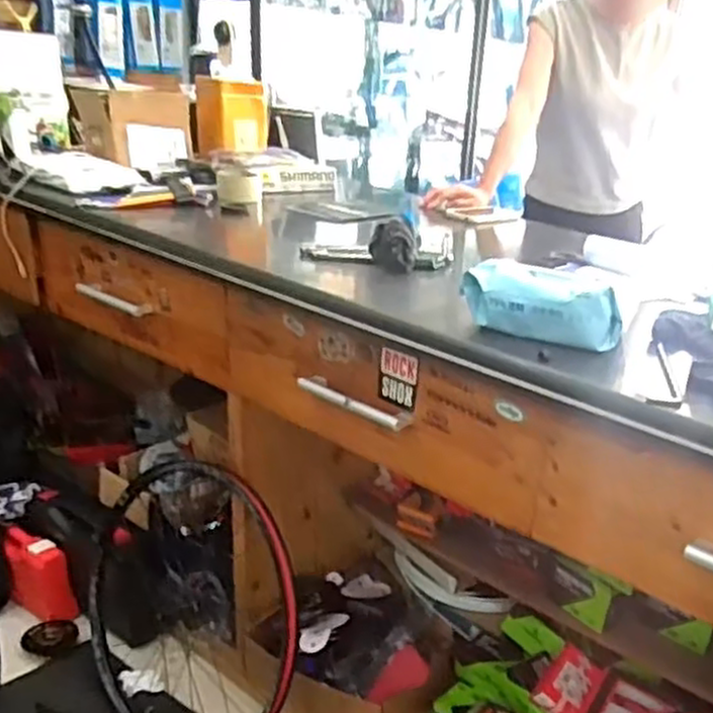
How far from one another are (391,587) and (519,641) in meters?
0.295

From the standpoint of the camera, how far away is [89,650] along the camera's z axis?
5.013ft

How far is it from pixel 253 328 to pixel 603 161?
1169 mm

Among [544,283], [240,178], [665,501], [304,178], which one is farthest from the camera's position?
[304,178]

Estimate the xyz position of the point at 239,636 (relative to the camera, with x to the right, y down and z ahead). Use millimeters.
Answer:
(-217, 520, 1401)

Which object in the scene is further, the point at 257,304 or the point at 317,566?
the point at 317,566

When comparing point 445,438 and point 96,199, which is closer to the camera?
point 445,438

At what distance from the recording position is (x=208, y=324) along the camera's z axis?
4.189 ft

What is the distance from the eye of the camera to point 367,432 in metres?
1.027

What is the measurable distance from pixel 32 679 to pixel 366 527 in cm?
69.3

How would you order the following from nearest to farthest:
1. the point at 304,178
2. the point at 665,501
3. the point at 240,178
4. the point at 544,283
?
the point at 665,501 < the point at 544,283 < the point at 240,178 < the point at 304,178

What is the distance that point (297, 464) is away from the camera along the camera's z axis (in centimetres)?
144.6

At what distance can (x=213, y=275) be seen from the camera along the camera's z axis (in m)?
1.246

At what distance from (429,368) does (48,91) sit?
1488mm

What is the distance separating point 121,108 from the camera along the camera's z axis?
5.588 feet

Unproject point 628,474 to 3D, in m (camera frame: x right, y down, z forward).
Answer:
(0.282, 0.121, 0.760)

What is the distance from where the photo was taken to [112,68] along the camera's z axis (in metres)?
2.290

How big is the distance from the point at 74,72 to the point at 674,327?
6.151ft

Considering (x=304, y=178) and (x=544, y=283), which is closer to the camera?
(x=544, y=283)

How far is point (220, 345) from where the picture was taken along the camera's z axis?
1259 mm

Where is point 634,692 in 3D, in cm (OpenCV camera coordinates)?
(44.6, 53.8, 112.8)

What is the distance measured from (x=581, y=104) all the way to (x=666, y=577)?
1.462 meters

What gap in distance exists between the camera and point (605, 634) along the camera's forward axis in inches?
43.12
